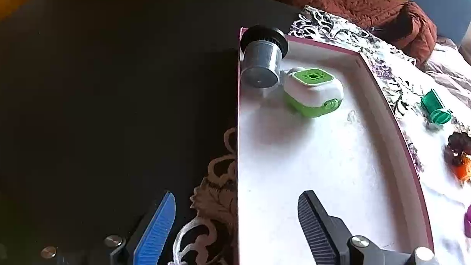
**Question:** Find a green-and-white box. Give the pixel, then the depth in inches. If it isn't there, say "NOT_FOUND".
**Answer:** (313, 91), 8.2 inches

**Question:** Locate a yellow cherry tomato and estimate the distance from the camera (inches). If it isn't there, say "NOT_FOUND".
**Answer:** NOT_FOUND

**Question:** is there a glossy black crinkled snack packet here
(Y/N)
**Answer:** N

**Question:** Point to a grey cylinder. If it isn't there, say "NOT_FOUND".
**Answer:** (262, 58)

